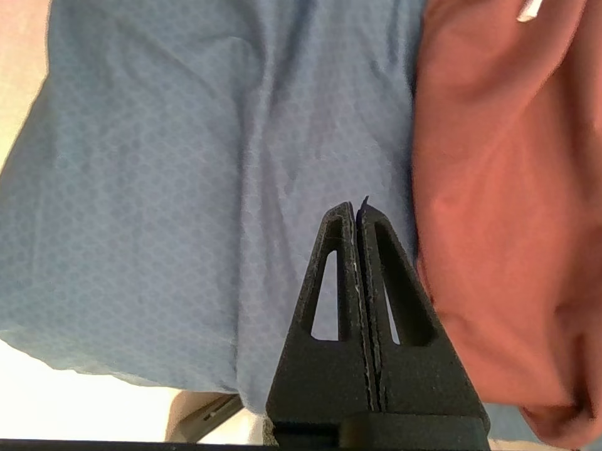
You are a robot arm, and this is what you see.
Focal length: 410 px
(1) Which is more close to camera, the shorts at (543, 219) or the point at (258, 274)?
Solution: The point at (258, 274)
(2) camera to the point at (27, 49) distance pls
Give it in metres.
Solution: 0.755 metres
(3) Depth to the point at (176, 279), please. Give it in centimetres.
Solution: 23.3 centimetres
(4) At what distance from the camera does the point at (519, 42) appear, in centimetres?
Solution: 23.8 centimetres
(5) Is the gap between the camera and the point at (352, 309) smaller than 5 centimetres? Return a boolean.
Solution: False
